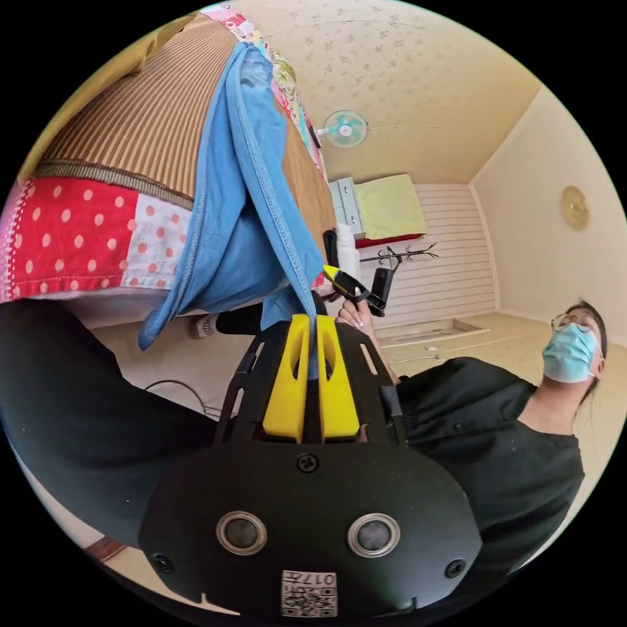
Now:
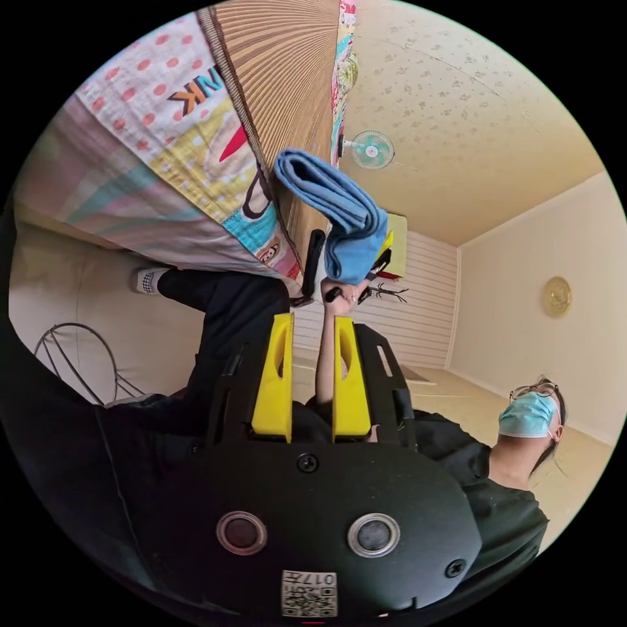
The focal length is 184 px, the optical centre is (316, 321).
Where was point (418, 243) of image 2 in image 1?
[429, 194]
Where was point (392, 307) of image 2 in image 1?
[427, 266]
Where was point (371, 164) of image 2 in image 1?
[350, 142]
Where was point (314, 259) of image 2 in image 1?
[333, 257]
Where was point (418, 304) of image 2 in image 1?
[451, 254]
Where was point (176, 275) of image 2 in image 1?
[228, 315]
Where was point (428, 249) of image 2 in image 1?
[441, 196]
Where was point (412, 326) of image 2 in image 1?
[452, 278]
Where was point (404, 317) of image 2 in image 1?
[442, 271]
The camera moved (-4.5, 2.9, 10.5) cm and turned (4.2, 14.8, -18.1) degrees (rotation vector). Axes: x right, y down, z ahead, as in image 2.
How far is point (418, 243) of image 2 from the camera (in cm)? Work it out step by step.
In image 1: (429, 194)
Lens distortion: too large to triangulate
Estimated depth: about 317.5 cm
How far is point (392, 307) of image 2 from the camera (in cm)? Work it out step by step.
In image 1: (427, 266)
Lens distortion: too large to triangulate
Estimated depth: about 329.3 cm
